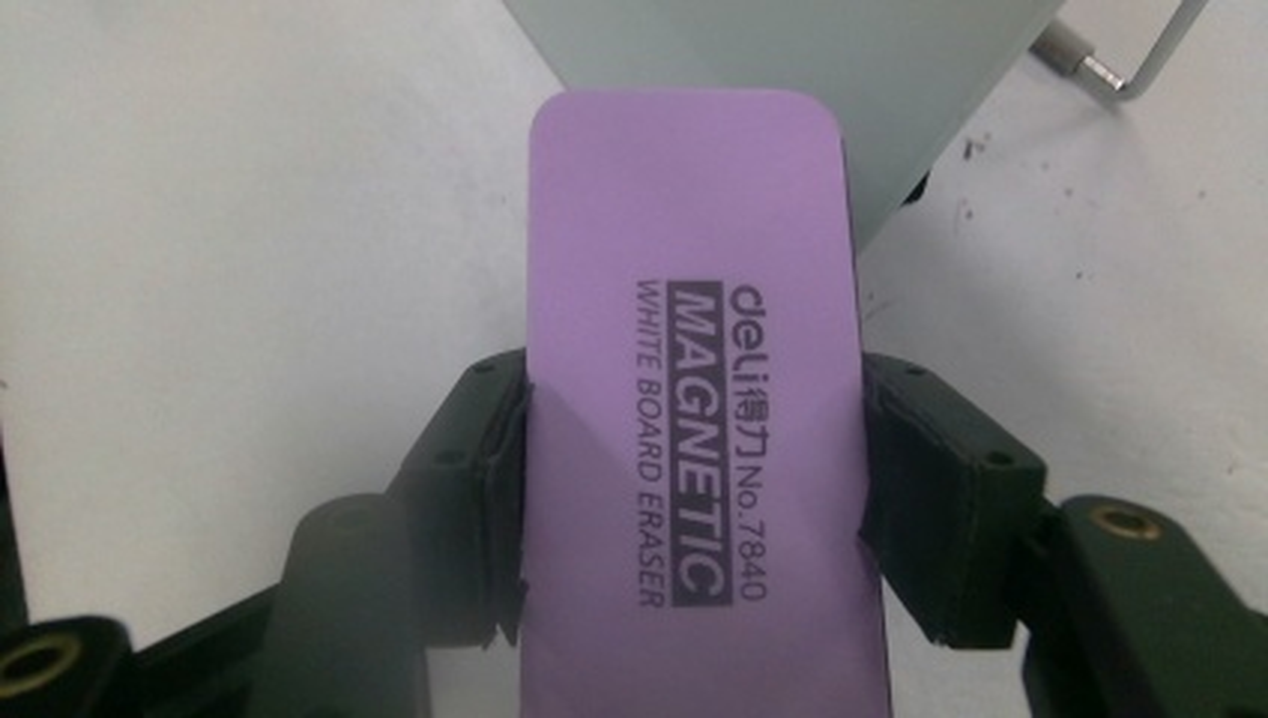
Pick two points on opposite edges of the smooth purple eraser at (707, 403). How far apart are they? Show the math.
True size ≈ 4.4 cm
Edges: (533, 403), (862, 403)
Apparent size = 862 − 533 = 329 px
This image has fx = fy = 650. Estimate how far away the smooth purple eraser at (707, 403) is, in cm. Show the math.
Depth = focal length × true size / apparent size = 650 × 4.4 / 329 = 8.7 cm
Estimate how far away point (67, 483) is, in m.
0.162
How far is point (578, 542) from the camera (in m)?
0.085
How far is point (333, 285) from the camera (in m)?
0.184
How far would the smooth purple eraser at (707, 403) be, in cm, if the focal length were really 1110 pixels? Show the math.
Depth = focal length × true size / apparent size = 1110 × 4.4 / 329 = 14.8 cm
